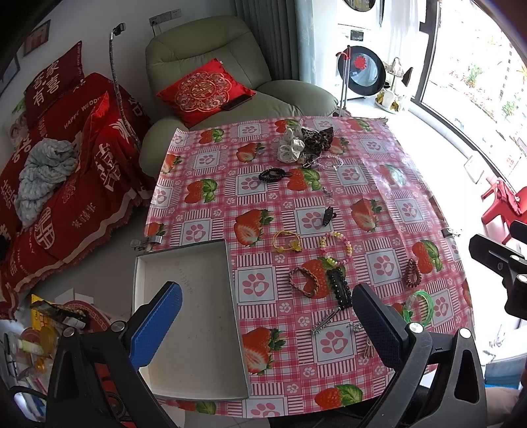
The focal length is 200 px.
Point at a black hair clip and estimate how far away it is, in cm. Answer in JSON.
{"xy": [273, 174], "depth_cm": 48.2}
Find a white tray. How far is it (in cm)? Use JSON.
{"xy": [198, 361], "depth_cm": 28.5}
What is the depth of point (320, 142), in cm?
50.7
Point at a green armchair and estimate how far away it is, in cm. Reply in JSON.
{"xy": [246, 68], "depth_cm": 100.3}
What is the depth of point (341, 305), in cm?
31.7
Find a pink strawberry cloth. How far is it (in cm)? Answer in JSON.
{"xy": [379, 177], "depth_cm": 46.3}
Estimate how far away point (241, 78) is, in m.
1.012
